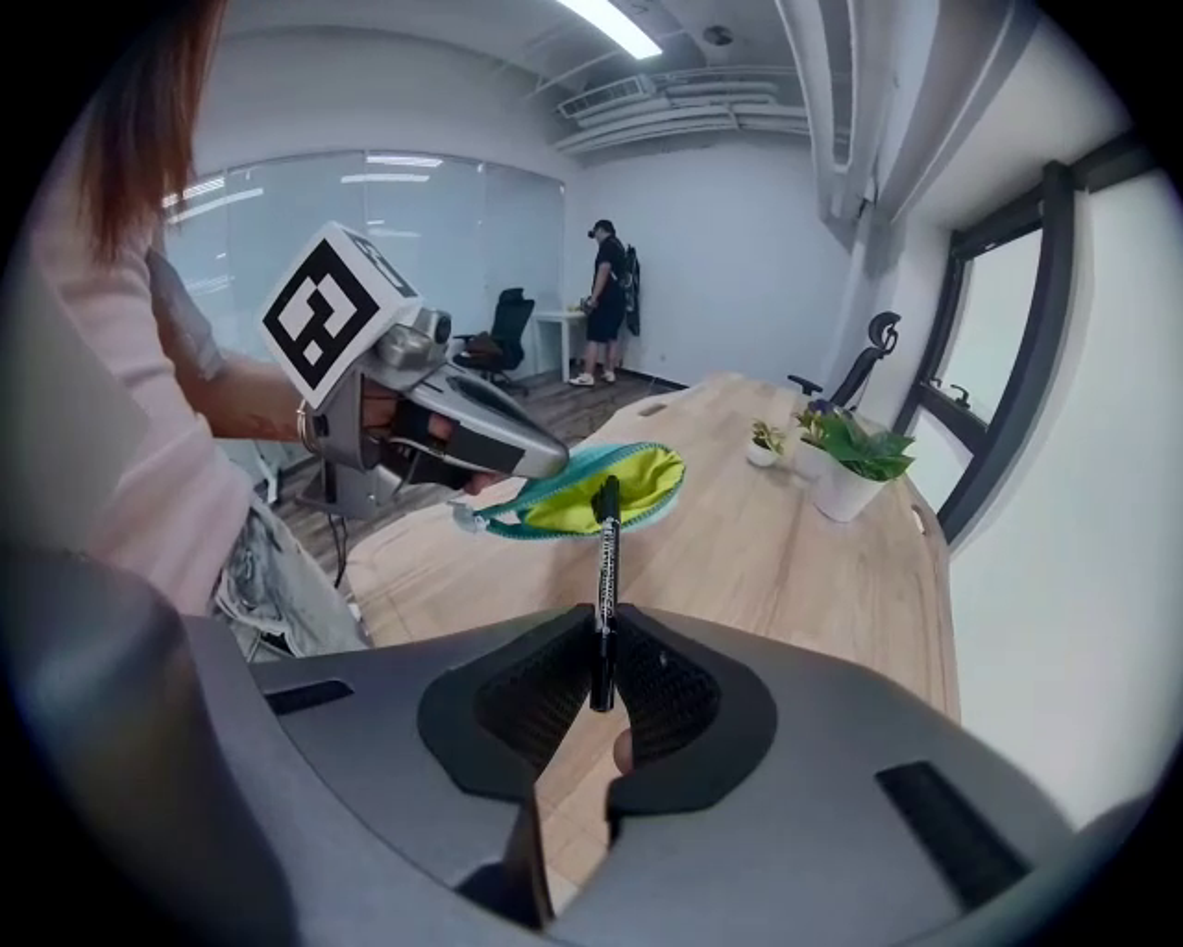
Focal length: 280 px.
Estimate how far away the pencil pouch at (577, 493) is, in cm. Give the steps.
Actual span ~ 16.2 cm
Endpoints: (453, 517), (682, 474)
Span in the image = sqrt((682 - 453)**2 + (517 - 474)**2) = 233 px
Distance from the camera = focal length * actual span / span in the image = 280 * 16.2 / 233 = 19.5 cm
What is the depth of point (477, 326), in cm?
259.4
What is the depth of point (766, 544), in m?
0.345
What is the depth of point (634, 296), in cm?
272.6
